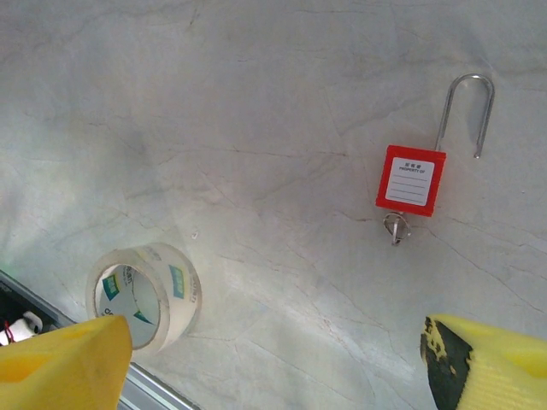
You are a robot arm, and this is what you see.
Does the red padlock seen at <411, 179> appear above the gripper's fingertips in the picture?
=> Yes.
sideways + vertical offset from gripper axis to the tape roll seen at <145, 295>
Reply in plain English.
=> It's 0.132 m left and 0.165 m down.
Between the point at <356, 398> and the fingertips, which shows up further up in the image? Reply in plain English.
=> In the image, the fingertips appear further up.
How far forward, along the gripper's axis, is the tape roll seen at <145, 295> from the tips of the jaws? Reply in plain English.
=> Approximately 0.204 m.
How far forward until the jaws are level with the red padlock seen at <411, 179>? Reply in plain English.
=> Estimated 0.149 m.
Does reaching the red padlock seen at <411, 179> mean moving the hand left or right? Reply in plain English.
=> Right, that's it.
